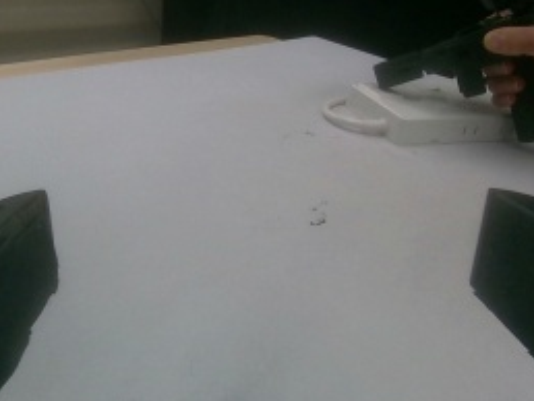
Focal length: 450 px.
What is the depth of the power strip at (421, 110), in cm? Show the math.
Actual size: about 15.8 cm
Edge pixels: (323, 115), (493, 107)
Size in the image = sqrt((493 - 323)^2 + (115 - 107)^2) = 170 px
Depth = focal length * actual size / size in the image = 450 * 15.8 / 170 = 41.8 cm
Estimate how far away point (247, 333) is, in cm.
18.9
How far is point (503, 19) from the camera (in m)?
0.351
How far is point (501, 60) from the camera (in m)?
0.361
